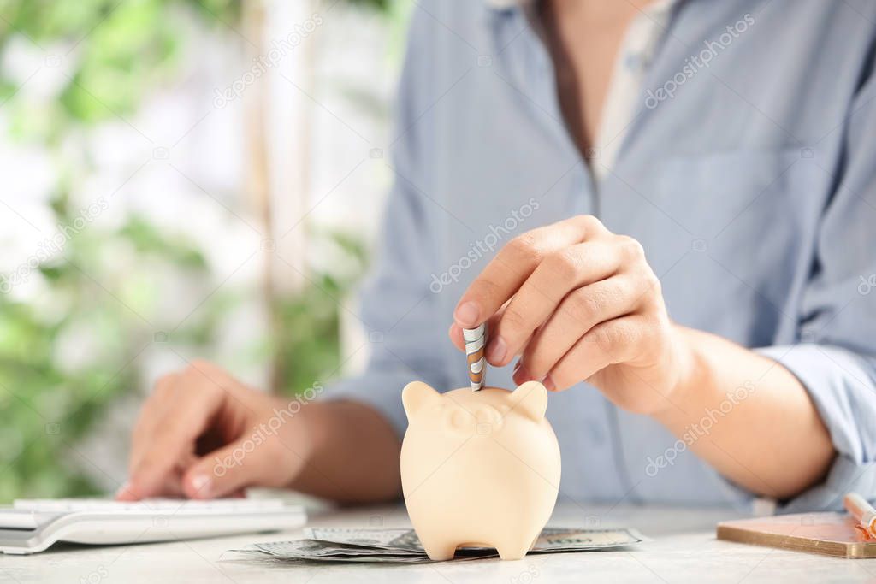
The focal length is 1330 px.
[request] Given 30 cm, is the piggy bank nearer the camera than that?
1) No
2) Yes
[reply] 1
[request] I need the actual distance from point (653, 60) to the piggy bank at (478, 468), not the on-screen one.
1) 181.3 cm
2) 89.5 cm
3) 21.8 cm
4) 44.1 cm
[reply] 4
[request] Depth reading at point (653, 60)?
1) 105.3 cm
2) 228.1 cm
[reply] 1
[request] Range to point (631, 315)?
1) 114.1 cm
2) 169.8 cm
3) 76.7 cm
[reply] 3
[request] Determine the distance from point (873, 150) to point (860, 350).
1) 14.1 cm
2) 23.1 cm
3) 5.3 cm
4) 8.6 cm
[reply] 1
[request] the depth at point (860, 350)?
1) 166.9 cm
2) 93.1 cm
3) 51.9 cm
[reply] 2
